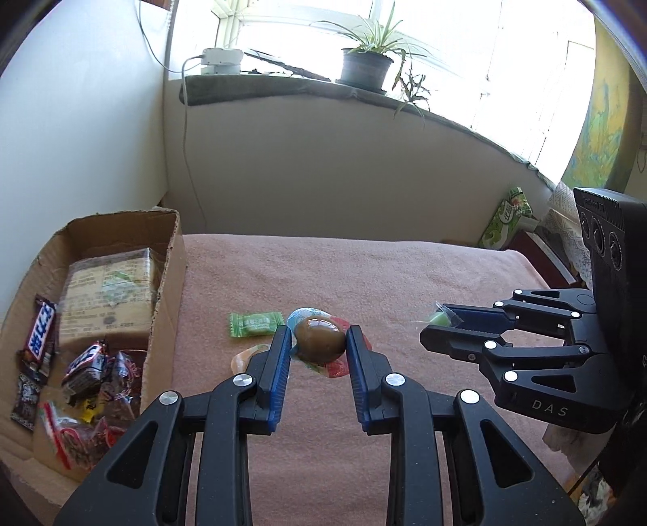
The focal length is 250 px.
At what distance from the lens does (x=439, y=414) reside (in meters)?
0.063

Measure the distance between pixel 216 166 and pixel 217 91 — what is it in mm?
203

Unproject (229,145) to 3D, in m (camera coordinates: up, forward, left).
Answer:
(0.307, 0.542, 0.223)

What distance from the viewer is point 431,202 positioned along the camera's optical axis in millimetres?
760

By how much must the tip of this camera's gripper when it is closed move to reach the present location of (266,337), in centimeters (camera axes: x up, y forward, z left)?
(-2.4, 7.2, 4.4)

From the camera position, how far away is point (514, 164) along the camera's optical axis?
67.8cm

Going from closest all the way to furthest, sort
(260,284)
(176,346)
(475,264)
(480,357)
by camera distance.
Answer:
1. (480,357)
2. (176,346)
3. (260,284)
4. (475,264)

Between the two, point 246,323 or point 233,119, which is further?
point 233,119

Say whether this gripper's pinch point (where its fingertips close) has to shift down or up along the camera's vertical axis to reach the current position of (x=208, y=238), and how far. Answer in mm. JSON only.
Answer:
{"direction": "up", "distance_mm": 70}

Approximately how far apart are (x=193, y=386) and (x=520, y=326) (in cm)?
24.5

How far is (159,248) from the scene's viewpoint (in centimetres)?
22.7

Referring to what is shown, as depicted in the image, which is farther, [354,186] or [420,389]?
[354,186]

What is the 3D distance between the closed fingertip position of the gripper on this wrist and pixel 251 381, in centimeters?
5.8

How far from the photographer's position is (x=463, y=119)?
127.2cm

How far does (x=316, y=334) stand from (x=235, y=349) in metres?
0.105

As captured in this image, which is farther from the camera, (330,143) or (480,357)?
(330,143)

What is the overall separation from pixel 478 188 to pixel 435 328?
861mm

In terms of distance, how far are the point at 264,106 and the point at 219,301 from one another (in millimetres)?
503

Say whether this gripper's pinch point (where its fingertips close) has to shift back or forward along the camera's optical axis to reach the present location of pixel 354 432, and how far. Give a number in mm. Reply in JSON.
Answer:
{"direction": "forward", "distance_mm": 24}

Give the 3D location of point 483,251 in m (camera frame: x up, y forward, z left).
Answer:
(0.031, 0.381, -0.300)

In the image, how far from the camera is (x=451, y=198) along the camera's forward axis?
2.497 ft

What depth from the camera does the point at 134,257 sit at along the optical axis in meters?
0.170

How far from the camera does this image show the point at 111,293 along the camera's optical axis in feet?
0.493

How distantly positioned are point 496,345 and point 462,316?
0.157 feet

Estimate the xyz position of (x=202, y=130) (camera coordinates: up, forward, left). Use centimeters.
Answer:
(34.3, 50.1, 28.8)

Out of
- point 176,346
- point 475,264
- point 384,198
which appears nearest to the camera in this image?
point 176,346

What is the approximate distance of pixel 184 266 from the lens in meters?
0.230
